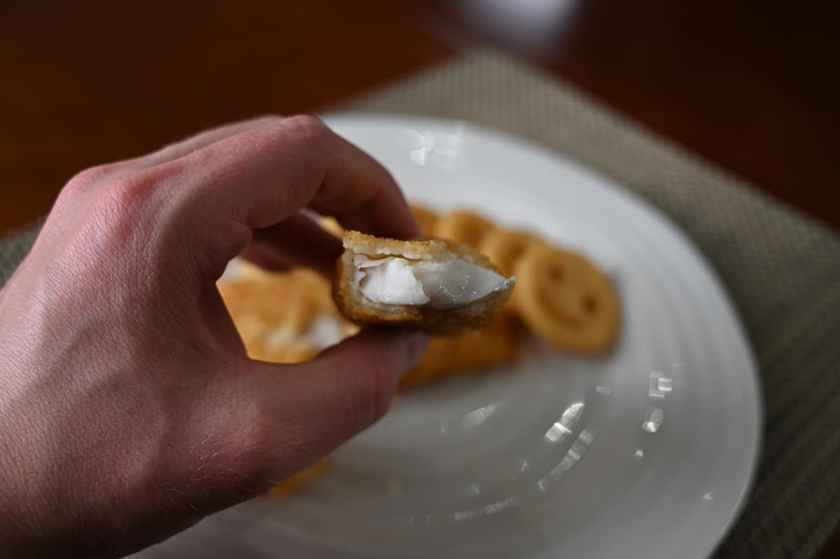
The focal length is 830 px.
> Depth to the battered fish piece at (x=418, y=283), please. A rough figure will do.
183 millimeters
